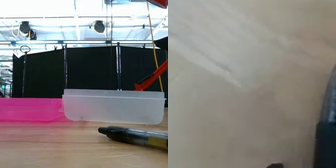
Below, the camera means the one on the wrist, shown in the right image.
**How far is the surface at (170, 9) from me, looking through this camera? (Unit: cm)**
10.6 centimeters

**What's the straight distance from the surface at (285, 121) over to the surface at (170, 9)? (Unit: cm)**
4.4 centimeters

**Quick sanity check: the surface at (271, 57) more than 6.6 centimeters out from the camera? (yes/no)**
yes

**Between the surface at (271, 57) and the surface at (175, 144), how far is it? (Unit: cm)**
3.8 centimeters

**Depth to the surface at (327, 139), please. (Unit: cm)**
9.2 centimeters

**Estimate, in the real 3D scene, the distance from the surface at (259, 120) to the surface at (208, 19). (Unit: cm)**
3.1 centimeters

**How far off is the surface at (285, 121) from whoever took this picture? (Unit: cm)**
10.0 centimeters

